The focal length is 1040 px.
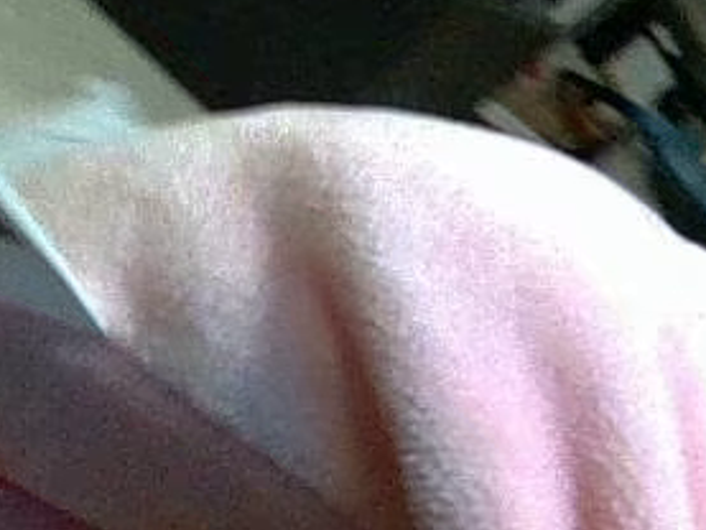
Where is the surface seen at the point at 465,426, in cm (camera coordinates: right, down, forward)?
(0.7, 1.0, 6.3)

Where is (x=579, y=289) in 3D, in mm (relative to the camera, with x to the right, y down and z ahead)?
(15, 2, 67)

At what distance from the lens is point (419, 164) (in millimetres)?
72

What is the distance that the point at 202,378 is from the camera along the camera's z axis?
7.2cm

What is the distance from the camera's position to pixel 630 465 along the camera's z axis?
0.062m

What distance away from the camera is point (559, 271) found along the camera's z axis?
6.7 cm

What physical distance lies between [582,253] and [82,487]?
4.3 centimetres

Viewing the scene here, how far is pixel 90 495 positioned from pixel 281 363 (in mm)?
23

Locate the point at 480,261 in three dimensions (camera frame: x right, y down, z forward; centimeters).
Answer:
(0.8, 0.0, 6.8)

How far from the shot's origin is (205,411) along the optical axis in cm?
7.2

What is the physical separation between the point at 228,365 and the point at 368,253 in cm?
1.2

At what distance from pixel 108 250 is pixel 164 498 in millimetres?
19

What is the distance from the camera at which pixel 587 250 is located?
68mm

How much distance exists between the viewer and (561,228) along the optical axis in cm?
6.9

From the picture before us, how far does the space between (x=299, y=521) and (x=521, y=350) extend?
0.020 metres

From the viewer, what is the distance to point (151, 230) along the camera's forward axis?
7.7 cm

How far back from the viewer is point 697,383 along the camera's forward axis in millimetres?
65
